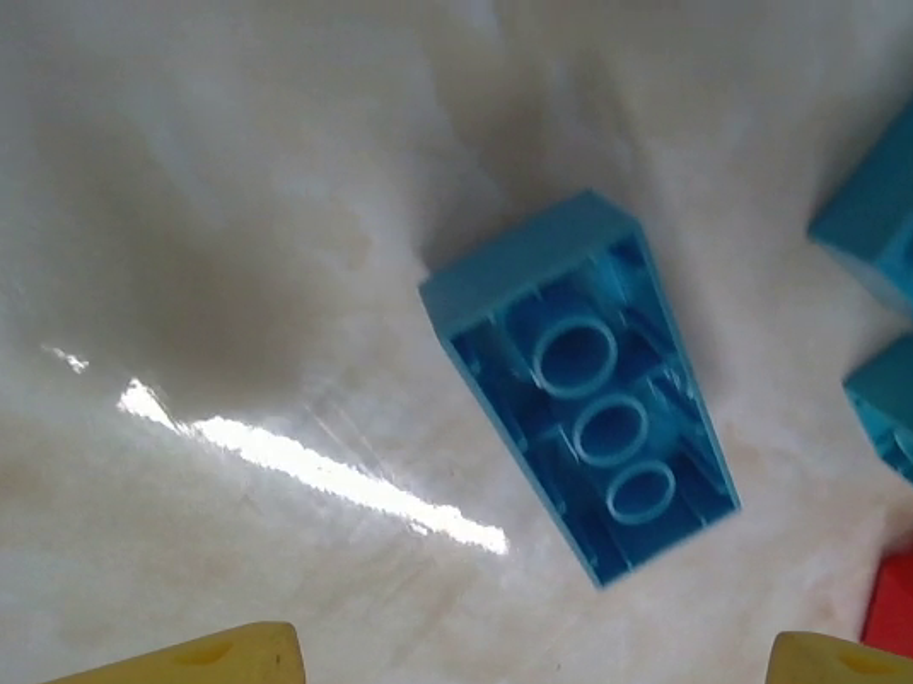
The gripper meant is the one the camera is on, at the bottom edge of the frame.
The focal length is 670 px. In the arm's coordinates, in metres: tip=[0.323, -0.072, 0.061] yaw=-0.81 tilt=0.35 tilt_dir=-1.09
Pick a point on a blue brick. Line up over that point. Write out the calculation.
Blue brick: at (577, 384)
Going straight down, the gripper lands at: (455, 467)
Error right in the image ~ 0.015 m
Error up in the image ~ 0.029 m
Image right, in the arm's axes = (cos(yaw), sin(yaw)) = (cos(-0.81), sin(-0.81)) = (0.689, -0.724)
Image up, in the arm's axes = (-sin(yaw), cos(yaw)) = (0.724, 0.689)
Move = error right * image right + error up * image up = 0.015 * (0.689, -0.724) + 0.029 * (0.724, 0.689) = (0.031, 0.009) m
Goal = tip + move = (0.323, -0.072) + (0.031, 0.009) = (0.354, -0.063) m
Distance to move = sqrt(0.031**2 + 0.009**2) = 0.032 m
Lined up to begin with (within 0.02 m)? 0.032 >= 0.02, so no
